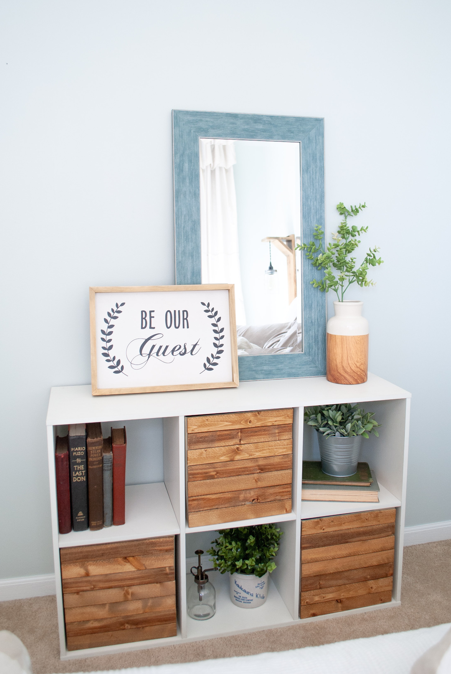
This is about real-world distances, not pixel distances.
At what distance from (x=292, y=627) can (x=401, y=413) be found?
77cm

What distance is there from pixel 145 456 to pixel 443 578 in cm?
120

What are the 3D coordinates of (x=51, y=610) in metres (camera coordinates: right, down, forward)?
(-0.58, 0.92, 1.71)

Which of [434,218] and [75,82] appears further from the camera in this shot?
[434,218]

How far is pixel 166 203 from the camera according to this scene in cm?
171

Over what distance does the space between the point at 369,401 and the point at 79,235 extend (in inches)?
42.5

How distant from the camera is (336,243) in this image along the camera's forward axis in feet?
5.88

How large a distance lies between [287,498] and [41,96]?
4.83 feet

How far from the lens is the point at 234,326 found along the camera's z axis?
1.68m

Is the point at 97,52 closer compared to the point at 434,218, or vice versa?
the point at 97,52

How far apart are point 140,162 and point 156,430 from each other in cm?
92

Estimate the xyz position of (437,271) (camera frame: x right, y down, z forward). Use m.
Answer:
(0.84, -0.26, 2.01)

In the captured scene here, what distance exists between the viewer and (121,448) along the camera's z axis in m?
1.49

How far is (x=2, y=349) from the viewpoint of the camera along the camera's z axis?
5.42 feet

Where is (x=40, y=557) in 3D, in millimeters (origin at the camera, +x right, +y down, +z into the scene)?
(-644, 768, 1775)

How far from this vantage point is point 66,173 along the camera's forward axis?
163 centimetres

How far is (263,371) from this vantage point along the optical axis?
180cm

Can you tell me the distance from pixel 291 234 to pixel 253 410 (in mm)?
671

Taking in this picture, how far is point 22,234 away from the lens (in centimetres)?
162

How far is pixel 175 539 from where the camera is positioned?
1564 mm
